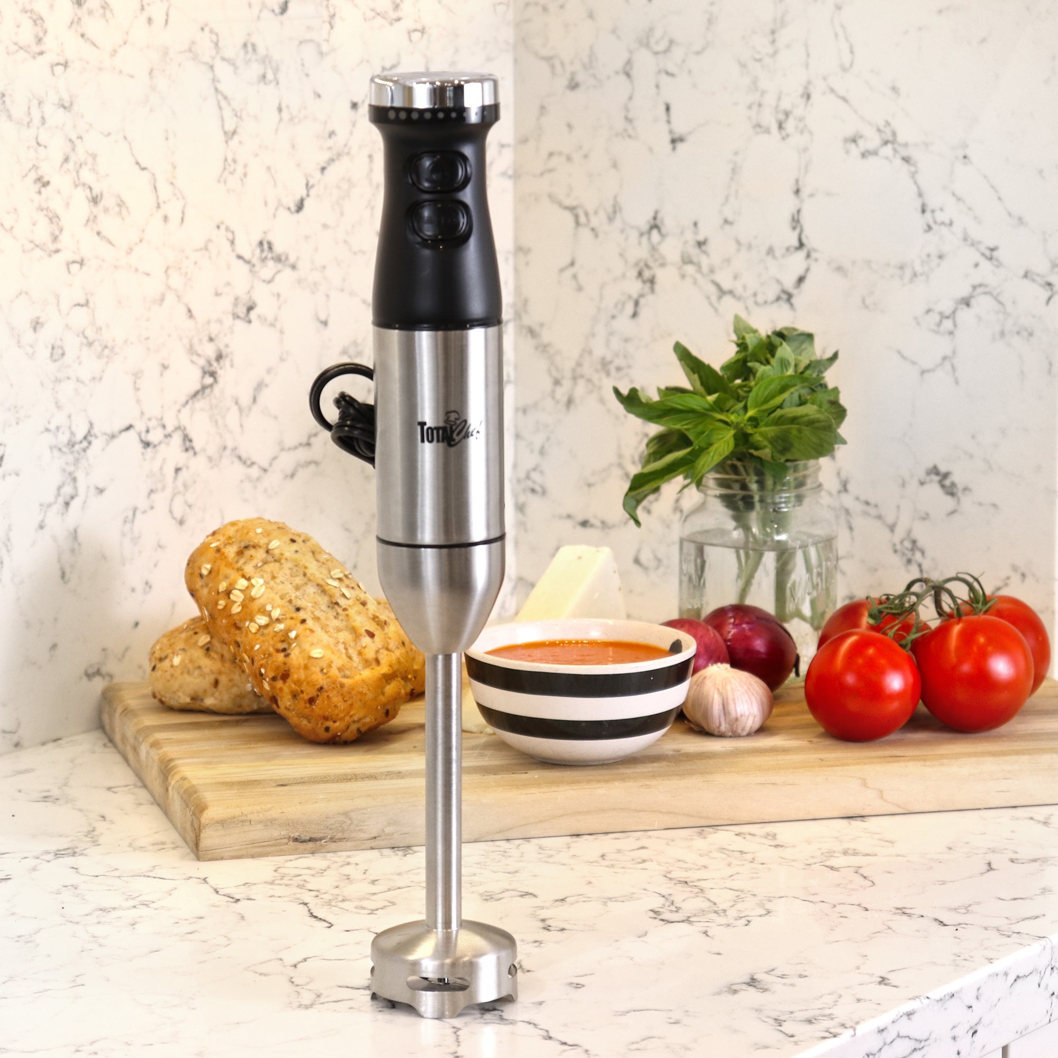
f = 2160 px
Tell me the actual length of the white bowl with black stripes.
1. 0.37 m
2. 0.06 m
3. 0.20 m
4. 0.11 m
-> 4
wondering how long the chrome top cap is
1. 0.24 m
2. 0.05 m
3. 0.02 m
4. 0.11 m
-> 2
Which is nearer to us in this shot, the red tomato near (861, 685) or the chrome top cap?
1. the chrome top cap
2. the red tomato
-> 1
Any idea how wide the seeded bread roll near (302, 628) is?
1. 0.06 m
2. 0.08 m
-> 2
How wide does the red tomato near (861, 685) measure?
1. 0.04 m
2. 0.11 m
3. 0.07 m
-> 3
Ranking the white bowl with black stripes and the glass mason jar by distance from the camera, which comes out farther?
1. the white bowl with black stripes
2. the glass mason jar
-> 2
